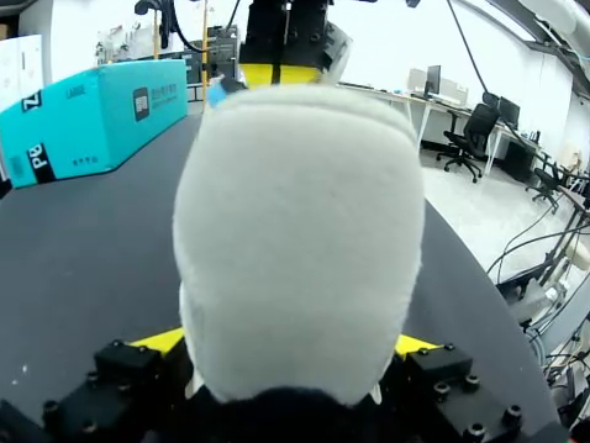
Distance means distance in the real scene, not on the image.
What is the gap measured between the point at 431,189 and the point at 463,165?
139.9cm

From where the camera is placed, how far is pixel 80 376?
8.5cm

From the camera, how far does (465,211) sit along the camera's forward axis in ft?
6.241

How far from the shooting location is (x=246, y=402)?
0.059m

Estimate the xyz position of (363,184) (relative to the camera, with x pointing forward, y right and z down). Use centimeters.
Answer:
(5.1, 1.4, -0.8)

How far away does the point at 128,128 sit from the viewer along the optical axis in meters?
0.331

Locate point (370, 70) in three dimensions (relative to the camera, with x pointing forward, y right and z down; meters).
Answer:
(2.686, 0.934, -1.837)

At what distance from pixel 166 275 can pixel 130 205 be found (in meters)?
0.122

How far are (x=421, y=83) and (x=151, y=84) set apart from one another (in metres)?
3.396

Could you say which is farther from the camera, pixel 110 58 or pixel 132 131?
pixel 110 58

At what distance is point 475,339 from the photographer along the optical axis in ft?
0.417

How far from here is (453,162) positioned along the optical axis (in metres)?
2.657

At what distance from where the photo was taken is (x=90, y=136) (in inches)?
10.42

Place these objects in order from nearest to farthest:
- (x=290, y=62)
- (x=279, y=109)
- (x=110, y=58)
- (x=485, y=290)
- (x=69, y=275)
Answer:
(x=279, y=109) < (x=290, y=62) < (x=69, y=275) < (x=485, y=290) < (x=110, y=58)

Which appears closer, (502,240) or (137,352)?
(137,352)

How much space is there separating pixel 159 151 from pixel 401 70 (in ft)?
10.875

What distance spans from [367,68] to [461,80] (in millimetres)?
1463

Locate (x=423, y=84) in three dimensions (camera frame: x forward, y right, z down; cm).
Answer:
(272.4, 167.3, -178.9)

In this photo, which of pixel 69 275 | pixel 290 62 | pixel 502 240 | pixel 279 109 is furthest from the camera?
pixel 502 240

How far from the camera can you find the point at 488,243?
5.058 ft

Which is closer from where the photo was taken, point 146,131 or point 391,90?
point 146,131

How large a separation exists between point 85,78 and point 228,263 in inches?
14.30

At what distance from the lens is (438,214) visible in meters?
0.261
